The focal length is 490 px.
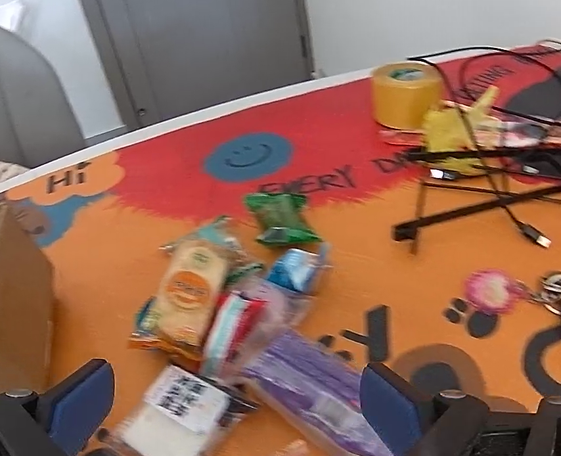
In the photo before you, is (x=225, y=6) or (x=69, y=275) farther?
(x=225, y=6)

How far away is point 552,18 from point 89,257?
2.639 ft

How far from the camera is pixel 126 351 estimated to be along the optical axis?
347 millimetres

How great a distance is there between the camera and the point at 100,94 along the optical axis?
6.344 feet

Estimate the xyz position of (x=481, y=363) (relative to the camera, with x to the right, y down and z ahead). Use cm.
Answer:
(13.5, 8.8, 29.9)

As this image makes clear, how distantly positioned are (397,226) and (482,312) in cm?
9.8

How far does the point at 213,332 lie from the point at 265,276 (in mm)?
74

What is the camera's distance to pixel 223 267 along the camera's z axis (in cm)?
34.4

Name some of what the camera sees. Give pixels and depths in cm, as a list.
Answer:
- purple packet (319,402): 26.2 cm

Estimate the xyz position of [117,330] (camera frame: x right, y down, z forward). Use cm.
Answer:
(-12.7, 8.0, 36.3)

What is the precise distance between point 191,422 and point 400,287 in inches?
7.16

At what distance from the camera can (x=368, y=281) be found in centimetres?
36.7

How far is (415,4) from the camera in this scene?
113.4 centimetres

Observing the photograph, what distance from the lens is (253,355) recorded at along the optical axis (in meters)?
0.29

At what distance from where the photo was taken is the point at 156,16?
1813 mm

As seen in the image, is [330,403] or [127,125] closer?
[330,403]

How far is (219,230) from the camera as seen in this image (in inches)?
15.68

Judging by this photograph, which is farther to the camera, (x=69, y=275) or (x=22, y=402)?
(x=69, y=275)
